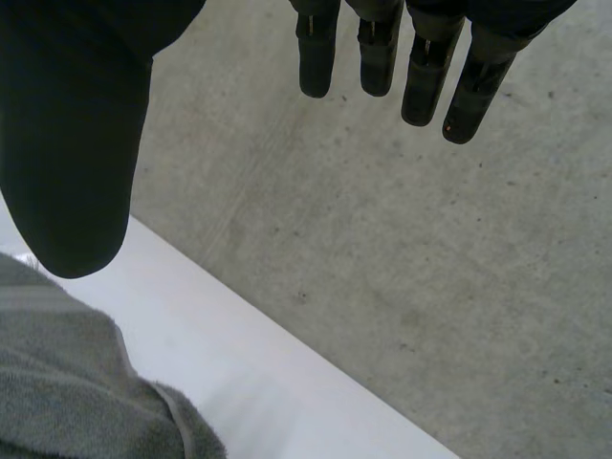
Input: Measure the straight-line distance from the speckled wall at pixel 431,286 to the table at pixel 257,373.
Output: Approximately 32.8 centimeters
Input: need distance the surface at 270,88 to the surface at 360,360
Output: Approximately 53.6 centimeters
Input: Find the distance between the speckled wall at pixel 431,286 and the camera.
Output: Approximately 65.6 centimeters
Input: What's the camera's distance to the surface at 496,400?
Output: Approximately 63.8 centimeters
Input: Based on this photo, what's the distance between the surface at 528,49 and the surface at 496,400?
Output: Approximately 58.4 centimeters
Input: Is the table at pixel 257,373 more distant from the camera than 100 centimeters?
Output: No
